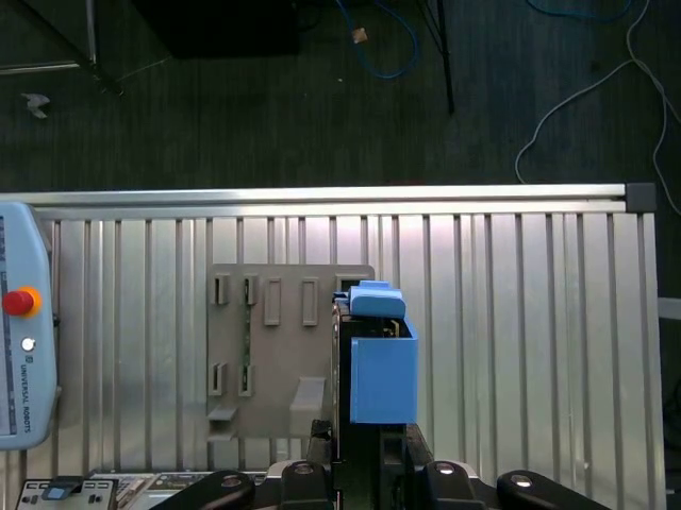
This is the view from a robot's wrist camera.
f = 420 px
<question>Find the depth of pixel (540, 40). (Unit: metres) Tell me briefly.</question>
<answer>1.39 metres or so.</answer>
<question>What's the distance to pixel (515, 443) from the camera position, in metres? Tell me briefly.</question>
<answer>Estimated at 0.53 metres.</answer>
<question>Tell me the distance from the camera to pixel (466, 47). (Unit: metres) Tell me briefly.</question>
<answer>About 1.38 metres from the camera.</answer>
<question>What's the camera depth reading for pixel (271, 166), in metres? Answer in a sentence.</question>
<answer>It's 1.36 metres away.</answer>
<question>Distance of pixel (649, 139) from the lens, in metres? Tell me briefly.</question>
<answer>About 1.38 metres from the camera.</answer>
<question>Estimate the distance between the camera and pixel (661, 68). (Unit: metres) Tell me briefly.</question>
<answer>Depth: 1.39 metres.</answer>
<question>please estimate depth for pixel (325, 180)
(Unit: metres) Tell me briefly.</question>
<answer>Estimated at 1.36 metres.</answer>
